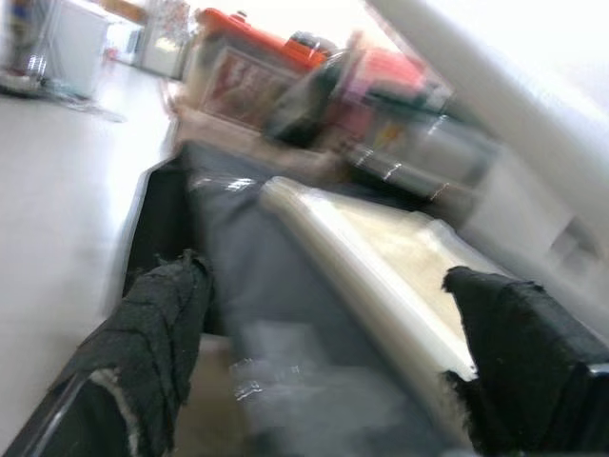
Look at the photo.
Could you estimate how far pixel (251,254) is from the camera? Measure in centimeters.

Somewhere near 43.6 cm.

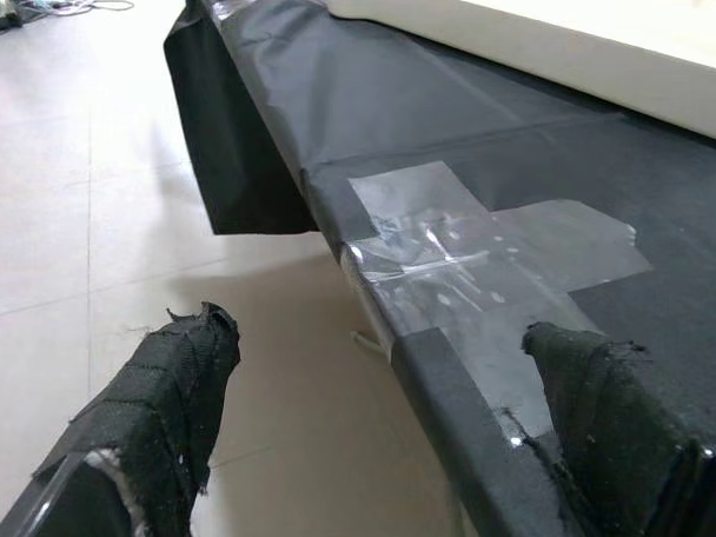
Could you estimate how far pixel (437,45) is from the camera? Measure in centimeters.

Somewhere near 38.6 cm.

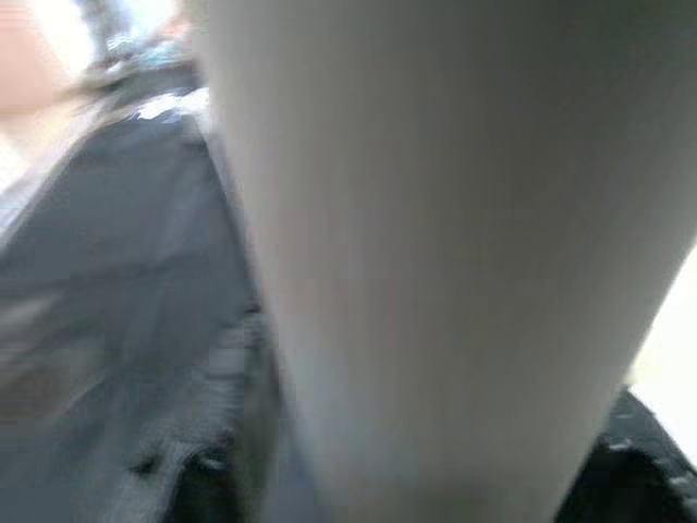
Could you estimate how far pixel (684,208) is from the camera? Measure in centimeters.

Somewhere near 4.4 cm.

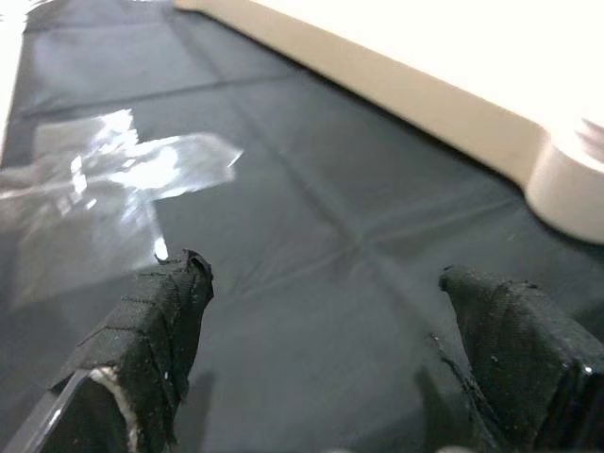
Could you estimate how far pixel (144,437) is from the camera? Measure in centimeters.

Somewhere near 6.7 cm.

